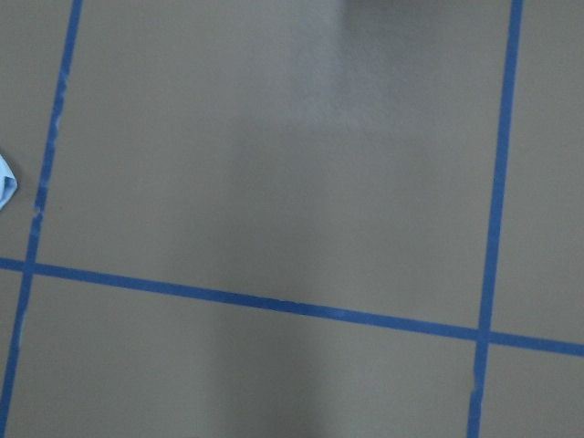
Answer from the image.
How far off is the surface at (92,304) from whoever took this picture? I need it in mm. 373 millimetres.
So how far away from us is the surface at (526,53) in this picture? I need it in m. I'd estimate 0.365 metres.
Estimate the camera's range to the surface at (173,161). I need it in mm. 378 millimetres.
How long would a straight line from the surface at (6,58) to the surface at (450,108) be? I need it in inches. They're about 16.2 inches apart.
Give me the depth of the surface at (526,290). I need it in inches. That's 13.8 inches.
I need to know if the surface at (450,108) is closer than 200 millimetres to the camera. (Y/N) N
